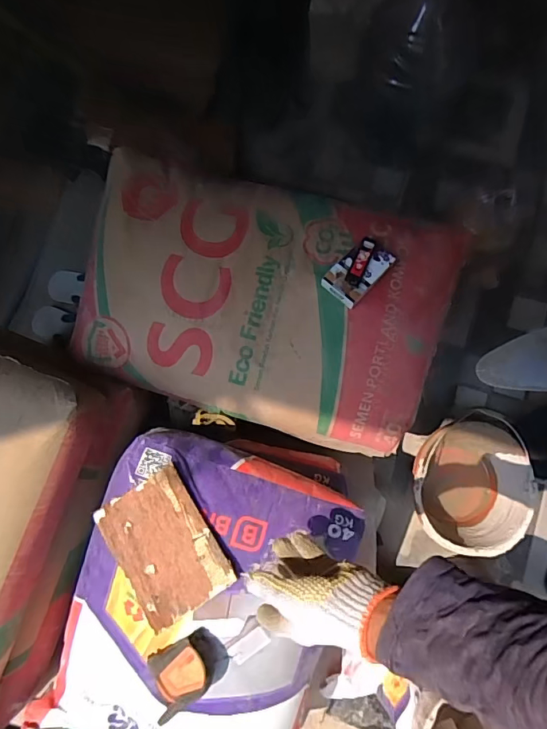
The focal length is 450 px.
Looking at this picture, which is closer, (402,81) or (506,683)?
(506,683)

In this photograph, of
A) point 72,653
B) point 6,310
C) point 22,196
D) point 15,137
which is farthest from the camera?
point 6,310

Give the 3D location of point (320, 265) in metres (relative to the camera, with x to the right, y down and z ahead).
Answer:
(0.068, -0.144, 0.657)

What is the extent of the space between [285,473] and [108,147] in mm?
868

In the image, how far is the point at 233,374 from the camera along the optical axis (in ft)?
2.120

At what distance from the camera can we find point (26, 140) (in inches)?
45.38

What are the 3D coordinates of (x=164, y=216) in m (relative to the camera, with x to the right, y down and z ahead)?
(-0.163, -0.220, 0.671)

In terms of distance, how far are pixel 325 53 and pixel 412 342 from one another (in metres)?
0.816

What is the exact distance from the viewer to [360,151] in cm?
107.8

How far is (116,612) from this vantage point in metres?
0.580

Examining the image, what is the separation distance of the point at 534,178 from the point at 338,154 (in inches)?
18.18

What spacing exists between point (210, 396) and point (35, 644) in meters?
0.444

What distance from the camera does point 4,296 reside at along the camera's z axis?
1528 mm

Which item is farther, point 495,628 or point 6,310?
point 6,310

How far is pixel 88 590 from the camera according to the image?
600mm

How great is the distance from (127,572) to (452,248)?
0.627 metres

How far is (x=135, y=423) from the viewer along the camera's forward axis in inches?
28.33

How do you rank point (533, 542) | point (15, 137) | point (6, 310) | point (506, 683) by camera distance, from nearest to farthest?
1. point (506, 683)
2. point (533, 542)
3. point (15, 137)
4. point (6, 310)

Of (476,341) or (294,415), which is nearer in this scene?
(294,415)

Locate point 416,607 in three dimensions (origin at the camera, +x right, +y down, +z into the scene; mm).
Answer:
(107, 182, 337)

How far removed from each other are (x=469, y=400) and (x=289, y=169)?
743 millimetres

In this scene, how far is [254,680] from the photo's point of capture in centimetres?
54.7

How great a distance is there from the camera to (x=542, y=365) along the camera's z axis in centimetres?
58.5
